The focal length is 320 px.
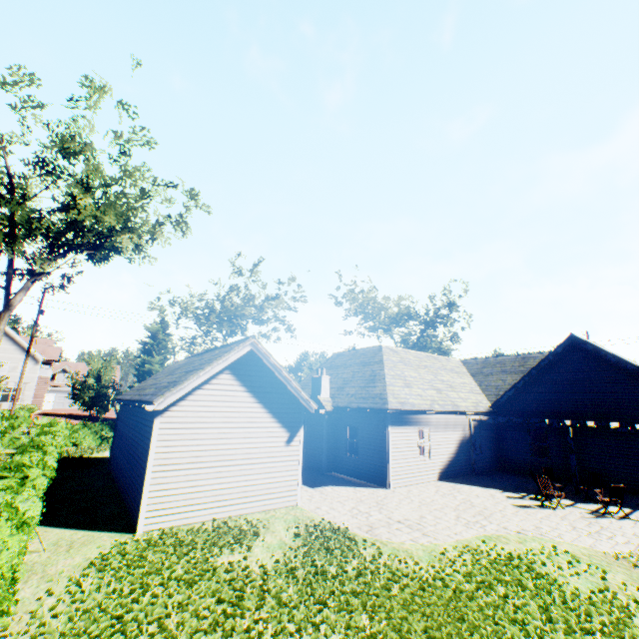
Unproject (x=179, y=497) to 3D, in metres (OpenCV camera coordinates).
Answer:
(-4.11, 5.23, 9.37)

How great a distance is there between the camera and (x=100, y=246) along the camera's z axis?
24.8m

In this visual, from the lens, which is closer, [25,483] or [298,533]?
[25,483]

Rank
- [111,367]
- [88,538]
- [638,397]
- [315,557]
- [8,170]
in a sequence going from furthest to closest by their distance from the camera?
1. [111,367]
2. [8,170]
3. [638,397]
4. [88,538]
5. [315,557]

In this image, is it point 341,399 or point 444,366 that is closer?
point 341,399

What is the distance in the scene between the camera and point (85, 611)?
17.6 feet

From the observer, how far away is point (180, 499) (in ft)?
30.8

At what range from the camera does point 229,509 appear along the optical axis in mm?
10125

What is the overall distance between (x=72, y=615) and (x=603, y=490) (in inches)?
815

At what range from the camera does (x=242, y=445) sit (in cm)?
1074

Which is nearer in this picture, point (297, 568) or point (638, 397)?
point (297, 568)

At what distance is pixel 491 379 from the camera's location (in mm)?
23688

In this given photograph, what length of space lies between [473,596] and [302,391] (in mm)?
7227

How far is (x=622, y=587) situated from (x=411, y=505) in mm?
6141

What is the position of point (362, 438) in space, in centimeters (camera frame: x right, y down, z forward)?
(219, 602, 1612)

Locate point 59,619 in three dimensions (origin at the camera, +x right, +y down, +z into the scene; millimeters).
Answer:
(-4252, 4904, 5223)

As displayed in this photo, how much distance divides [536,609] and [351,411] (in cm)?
1144

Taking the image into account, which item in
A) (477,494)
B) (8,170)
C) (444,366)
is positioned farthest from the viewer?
(444,366)

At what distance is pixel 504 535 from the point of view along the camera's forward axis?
941 centimetres

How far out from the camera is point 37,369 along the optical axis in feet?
142

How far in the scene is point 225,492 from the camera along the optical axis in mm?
10148

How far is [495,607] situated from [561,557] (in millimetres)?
3788

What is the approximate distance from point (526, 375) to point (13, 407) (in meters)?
36.1
